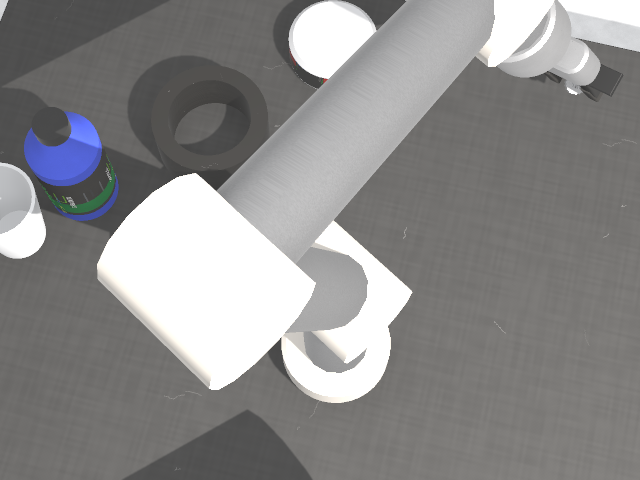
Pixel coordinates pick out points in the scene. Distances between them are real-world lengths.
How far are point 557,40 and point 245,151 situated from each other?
0.318 m

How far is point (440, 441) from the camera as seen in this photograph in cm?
96.9

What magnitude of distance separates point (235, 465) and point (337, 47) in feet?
1.308

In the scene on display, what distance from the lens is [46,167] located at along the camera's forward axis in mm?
934

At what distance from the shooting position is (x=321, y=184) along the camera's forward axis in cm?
56.9

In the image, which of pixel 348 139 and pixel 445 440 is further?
pixel 445 440

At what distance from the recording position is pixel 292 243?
0.552m

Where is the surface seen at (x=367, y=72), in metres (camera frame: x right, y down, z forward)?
(0.027, -0.094, 0.622)

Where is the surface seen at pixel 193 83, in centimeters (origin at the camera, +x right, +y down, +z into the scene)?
(-11.7, -14.4, 102.9)

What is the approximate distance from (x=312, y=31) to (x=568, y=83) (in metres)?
0.245

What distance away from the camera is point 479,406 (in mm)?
979

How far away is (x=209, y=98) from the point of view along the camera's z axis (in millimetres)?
1065

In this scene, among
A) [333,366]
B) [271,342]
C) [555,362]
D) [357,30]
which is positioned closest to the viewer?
[271,342]

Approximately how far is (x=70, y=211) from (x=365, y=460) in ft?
1.137

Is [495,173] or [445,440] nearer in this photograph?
[445,440]

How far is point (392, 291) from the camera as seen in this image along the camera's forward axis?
78.6cm

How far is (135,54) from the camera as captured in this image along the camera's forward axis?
1.092m
